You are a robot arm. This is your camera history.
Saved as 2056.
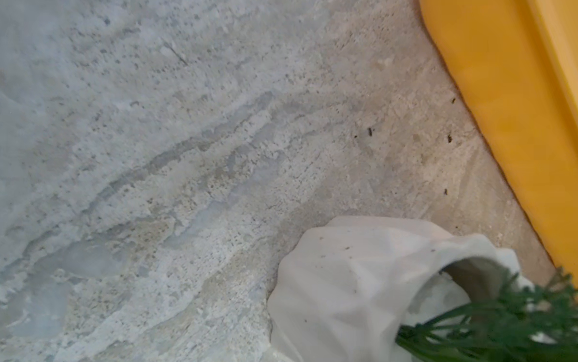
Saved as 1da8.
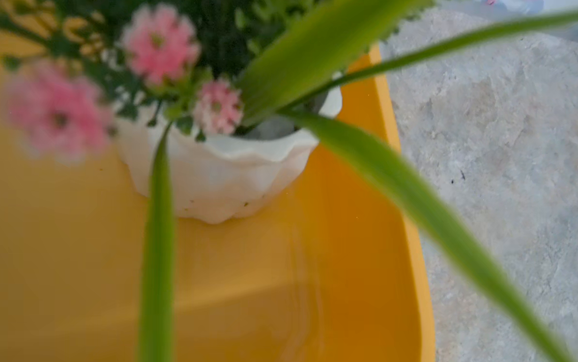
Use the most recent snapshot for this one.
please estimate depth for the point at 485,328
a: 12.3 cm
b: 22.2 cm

b

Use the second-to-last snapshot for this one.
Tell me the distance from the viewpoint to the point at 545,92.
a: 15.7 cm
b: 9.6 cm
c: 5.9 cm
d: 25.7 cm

a

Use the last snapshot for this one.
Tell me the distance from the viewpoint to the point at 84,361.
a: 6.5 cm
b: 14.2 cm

b

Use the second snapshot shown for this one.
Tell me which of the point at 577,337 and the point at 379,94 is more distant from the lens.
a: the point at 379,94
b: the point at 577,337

b

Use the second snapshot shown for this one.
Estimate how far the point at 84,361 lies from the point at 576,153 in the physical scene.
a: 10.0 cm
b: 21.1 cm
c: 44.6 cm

c

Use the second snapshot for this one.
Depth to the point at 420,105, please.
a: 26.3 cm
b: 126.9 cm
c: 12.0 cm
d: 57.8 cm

a

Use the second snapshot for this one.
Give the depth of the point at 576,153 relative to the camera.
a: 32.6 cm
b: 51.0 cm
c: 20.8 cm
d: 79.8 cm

a

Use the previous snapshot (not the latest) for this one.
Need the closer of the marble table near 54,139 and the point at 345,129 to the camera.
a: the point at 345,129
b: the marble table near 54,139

b

